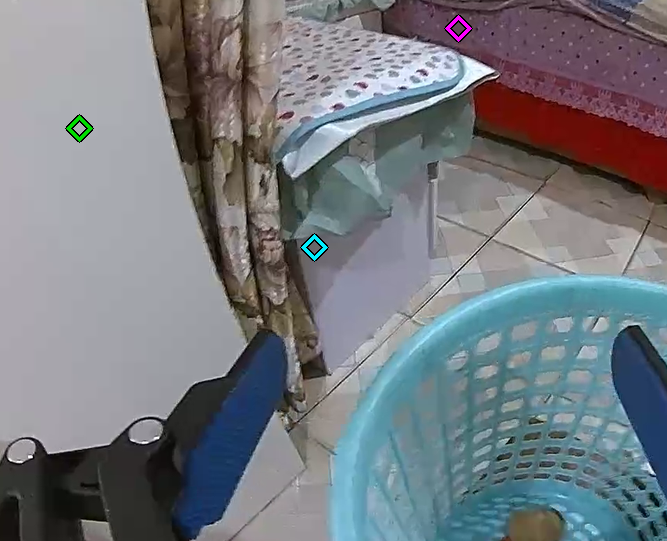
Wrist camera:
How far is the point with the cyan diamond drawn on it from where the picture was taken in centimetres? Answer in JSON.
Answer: {"estimate_cm": 67.5}
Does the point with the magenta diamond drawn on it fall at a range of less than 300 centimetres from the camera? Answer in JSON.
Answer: {"estimate": true}
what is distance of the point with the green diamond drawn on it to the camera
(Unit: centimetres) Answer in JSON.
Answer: {"estimate_cm": 28.8}
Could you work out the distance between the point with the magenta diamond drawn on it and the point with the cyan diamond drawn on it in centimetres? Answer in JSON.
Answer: {"estimate_cm": 88.9}
